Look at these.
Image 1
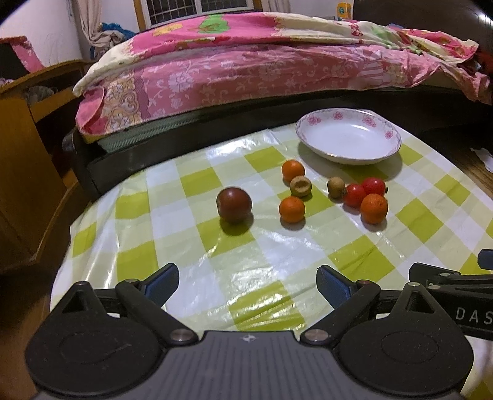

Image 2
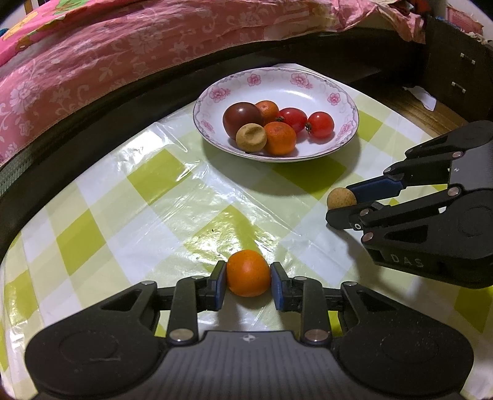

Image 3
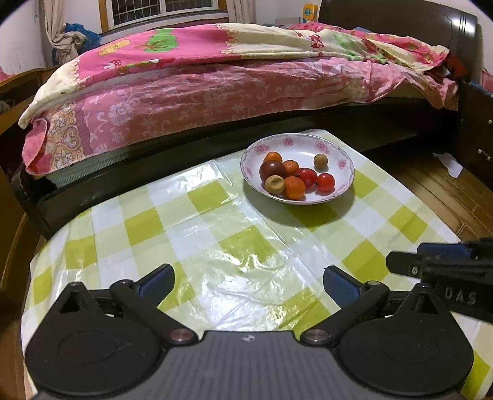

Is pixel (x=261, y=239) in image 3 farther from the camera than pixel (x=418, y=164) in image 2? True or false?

True.

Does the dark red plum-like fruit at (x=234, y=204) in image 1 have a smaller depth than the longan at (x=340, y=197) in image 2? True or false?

False.

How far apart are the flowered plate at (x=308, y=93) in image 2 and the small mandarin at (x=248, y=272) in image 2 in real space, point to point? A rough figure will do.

Around 25 cm.

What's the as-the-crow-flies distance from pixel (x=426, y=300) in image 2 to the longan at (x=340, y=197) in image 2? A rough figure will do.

Around 12 cm.

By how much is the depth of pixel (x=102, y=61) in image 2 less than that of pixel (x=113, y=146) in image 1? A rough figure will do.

20 cm.

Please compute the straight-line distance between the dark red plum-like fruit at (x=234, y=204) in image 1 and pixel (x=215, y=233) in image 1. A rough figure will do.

Around 4 cm.

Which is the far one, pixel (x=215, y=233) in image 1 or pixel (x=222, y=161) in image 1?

Pixel (x=222, y=161) in image 1.

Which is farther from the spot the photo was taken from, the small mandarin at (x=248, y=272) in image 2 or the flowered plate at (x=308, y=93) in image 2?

The flowered plate.

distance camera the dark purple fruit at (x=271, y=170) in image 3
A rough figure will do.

Around 33 cm.

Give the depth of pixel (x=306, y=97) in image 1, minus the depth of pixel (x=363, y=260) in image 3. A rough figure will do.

16 cm.

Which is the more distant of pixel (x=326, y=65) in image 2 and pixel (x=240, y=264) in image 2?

Pixel (x=326, y=65) in image 2.

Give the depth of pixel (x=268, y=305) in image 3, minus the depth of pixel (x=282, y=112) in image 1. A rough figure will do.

-18 cm.

